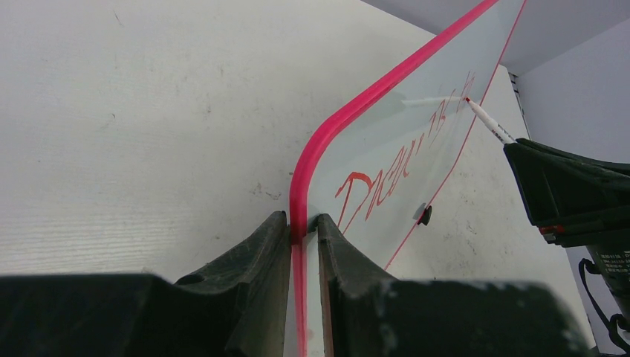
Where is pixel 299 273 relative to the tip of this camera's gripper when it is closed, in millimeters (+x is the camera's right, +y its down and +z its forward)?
(-1, 27, 6)

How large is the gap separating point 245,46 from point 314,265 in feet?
1.15

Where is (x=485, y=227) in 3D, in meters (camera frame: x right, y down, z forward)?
(0.321, 0.083, 0.594)

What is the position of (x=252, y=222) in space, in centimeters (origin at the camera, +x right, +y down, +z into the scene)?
(-6.7, 4.3, 35.6)

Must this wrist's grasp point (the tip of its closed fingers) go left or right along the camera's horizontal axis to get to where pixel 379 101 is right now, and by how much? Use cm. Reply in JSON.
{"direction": "right", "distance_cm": 3.5}

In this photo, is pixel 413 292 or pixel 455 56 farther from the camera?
pixel 455 56

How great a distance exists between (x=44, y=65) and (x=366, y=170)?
0.32 metres

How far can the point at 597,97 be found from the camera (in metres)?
0.77

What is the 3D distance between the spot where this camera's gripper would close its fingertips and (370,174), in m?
0.05

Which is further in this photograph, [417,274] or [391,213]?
[417,274]

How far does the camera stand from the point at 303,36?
0.48m

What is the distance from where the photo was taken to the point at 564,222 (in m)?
0.28

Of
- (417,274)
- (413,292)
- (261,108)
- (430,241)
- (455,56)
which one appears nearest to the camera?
(413,292)

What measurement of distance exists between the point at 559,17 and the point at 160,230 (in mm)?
886

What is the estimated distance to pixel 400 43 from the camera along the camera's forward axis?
0.62m

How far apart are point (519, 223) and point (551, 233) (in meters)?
0.43

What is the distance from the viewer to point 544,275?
0.66 m

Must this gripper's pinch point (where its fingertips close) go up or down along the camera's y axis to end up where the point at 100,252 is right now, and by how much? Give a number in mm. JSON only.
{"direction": "down", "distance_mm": 43}

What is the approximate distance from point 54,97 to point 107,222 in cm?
12.5

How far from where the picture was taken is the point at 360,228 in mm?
217

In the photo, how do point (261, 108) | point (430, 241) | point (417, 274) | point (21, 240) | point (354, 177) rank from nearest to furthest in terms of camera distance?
point (354, 177), point (21, 240), point (261, 108), point (417, 274), point (430, 241)

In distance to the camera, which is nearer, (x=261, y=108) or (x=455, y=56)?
(x=455, y=56)

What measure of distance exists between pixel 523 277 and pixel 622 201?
42.4 cm

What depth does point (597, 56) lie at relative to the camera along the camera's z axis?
2.532 feet

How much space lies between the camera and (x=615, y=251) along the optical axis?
26.7cm

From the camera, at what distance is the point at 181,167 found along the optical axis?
1.089 ft

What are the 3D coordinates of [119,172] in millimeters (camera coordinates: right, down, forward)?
(-182, -10, 300)
